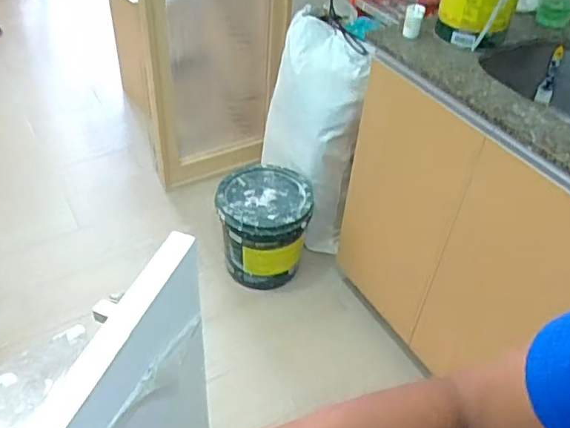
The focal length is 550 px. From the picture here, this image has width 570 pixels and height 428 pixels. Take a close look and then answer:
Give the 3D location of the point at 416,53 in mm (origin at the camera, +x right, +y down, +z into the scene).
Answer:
(285, -348, 1221)

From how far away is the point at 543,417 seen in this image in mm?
296

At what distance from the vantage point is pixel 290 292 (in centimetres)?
179.7

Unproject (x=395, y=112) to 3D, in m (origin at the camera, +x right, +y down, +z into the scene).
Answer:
(0.263, -0.242, 1.332)

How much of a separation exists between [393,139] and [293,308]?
2.133 ft

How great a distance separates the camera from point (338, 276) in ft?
6.072

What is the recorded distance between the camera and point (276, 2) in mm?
2006

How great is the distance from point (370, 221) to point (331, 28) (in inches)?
23.02

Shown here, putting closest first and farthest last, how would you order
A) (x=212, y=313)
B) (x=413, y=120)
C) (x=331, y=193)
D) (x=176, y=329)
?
(x=176, y=329) < (x=413, y=120) < (x=212, y=313) < (x=331, y=193)

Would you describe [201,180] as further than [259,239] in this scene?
Yes

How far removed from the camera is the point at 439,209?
1.545 meters

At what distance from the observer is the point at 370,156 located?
1.492m

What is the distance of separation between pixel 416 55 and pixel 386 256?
67.5cm

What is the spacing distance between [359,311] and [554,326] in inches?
58.53

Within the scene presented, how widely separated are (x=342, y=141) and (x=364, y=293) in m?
0.489

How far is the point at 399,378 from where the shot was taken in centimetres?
174.7

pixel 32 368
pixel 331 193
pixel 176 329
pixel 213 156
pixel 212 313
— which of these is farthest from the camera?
pixel 213 156

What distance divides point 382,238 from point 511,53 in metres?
0.633

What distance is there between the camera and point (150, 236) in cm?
214.1

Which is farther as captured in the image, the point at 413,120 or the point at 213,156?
the point at 213,156

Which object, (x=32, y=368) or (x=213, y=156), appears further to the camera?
(x=213, y=156)

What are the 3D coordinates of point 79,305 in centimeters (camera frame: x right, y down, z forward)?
(-70.9, 31.5, 187.6)

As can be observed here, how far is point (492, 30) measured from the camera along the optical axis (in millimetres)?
1175
